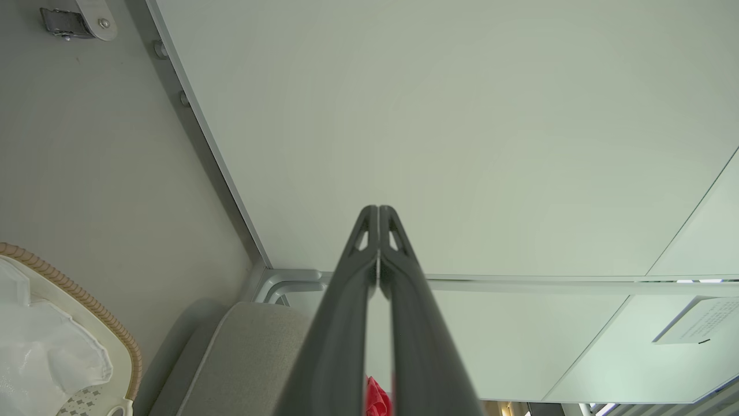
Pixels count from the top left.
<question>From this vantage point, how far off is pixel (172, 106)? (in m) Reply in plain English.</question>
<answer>The estimated depth of pixel (172, 106) from the camera is 0.602 m.</answer>
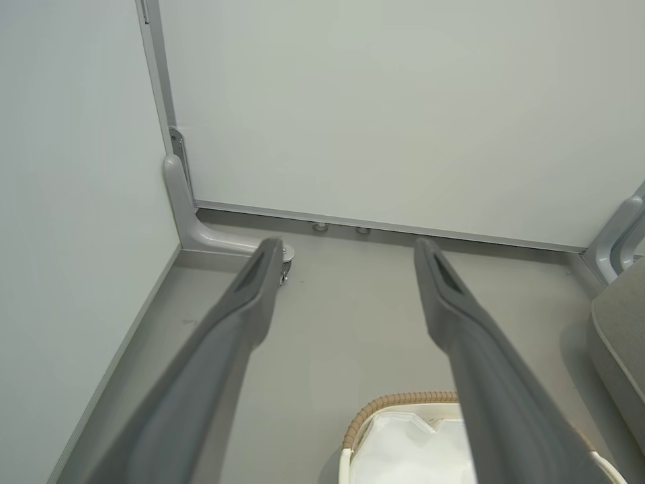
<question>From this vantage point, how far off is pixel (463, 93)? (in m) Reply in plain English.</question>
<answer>The estimated depth of pixel (463, 93) from the camera is 0.533 m.</answer>
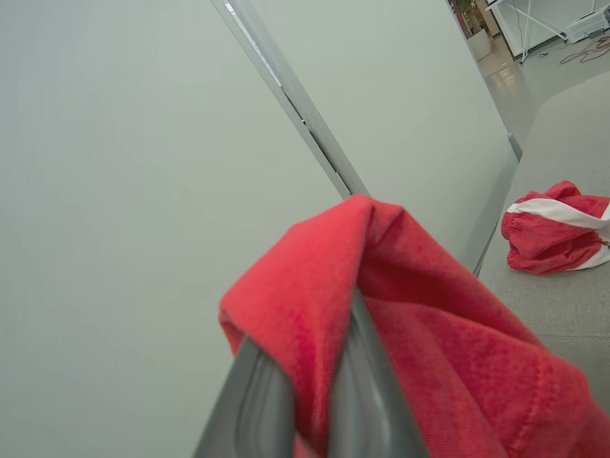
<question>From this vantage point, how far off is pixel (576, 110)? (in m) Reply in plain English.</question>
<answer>The estimated depth of pixel (576, 110) from the camera is 0.840 m.</answer>
